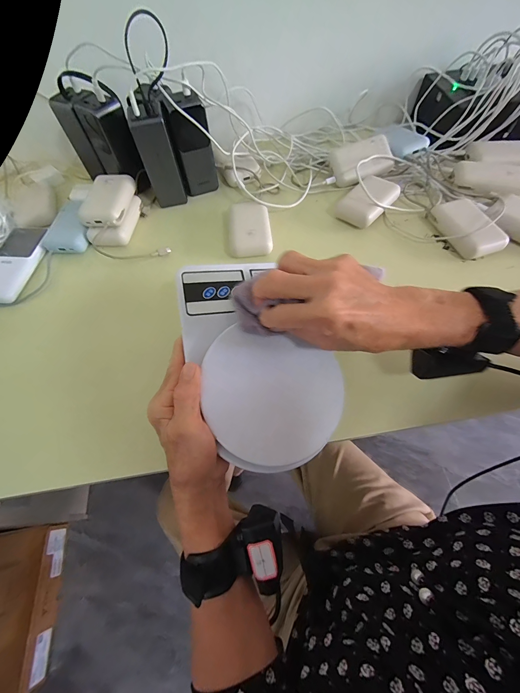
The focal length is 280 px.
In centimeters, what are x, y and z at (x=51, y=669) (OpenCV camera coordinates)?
(-56.7, 87.8, 77.0)

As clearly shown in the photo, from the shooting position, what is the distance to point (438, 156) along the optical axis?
0.500 meters

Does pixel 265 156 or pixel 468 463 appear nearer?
pixel 265 156

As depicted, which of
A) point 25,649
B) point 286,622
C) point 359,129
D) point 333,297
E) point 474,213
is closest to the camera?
point 333,297

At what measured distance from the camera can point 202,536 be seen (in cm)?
25.1

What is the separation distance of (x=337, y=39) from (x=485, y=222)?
0.434 meters

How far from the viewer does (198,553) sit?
248 mm

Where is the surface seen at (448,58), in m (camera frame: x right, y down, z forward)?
(0.331, -0.506, 0.497)

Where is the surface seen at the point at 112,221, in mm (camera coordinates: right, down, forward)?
(-223, -189, 427)

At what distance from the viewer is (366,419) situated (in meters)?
0.309

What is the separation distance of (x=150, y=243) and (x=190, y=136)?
16.9 centimetres

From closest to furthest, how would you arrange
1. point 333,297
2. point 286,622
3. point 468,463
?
point 333,297 → point 286,622 → point 468,463

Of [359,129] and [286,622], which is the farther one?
[359,129]

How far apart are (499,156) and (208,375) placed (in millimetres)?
605

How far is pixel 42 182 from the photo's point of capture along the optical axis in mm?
521

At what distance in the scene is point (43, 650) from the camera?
767 mm

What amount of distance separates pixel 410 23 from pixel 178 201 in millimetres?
455

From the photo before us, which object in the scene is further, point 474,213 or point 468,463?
point 468,463

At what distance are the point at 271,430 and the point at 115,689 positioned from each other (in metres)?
1.040

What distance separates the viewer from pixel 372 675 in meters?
0.182

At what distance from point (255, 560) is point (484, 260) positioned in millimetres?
478

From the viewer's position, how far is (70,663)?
775 mm

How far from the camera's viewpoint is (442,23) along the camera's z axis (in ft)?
1.411
